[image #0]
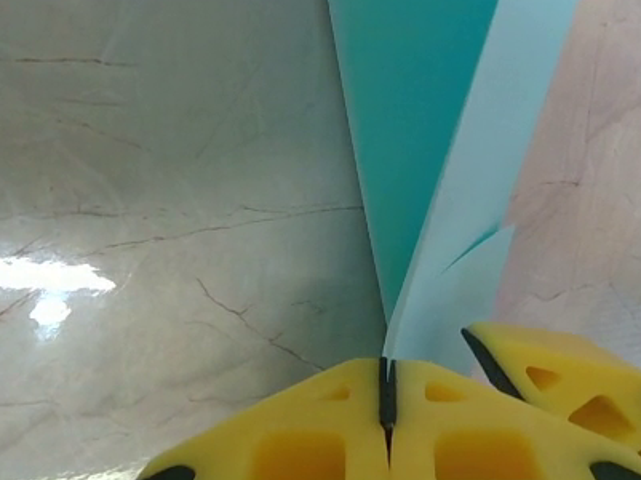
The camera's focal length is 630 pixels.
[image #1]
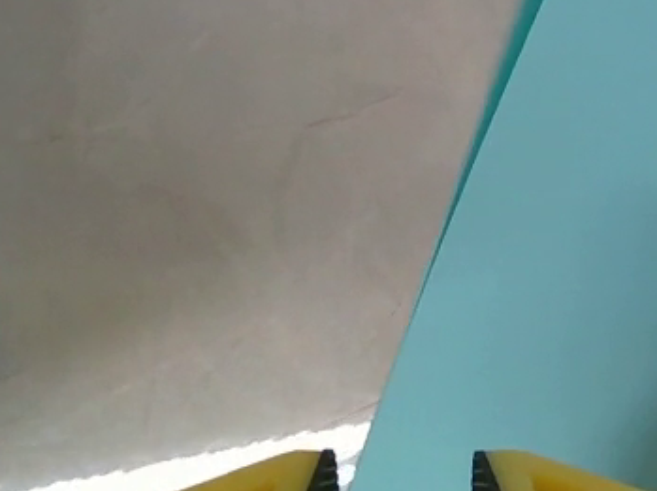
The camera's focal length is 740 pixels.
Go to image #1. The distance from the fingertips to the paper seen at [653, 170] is ninety-nine millimetres.
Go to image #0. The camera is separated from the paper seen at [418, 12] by one hundred thirty millimetres.
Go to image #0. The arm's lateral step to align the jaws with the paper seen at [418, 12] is six millimetres to the right.
